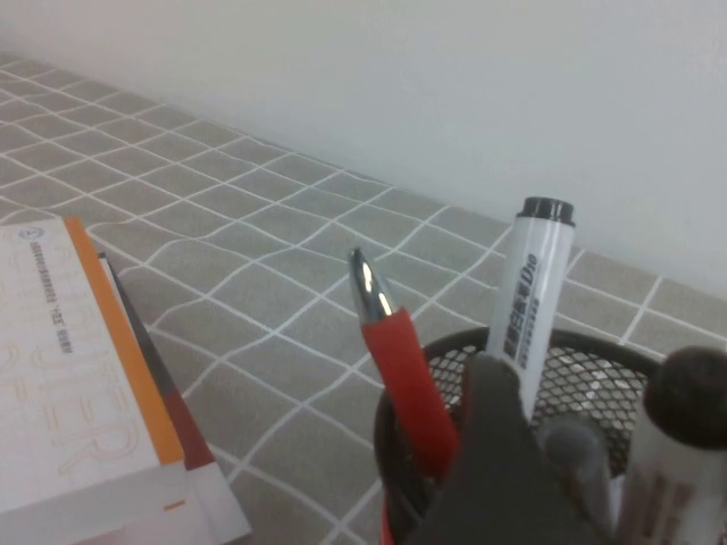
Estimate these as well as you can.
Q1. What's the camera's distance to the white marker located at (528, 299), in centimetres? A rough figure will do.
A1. 18 cm.

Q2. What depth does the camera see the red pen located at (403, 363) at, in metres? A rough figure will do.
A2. 0.16 m.

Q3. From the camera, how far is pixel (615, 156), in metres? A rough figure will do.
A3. I'd say 0.43 m.

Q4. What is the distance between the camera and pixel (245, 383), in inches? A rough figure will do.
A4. I'd say 12 in.

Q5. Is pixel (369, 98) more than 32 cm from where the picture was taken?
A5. Yes

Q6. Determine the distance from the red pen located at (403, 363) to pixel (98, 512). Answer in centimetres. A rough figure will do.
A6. About 12 cm, straight-line.

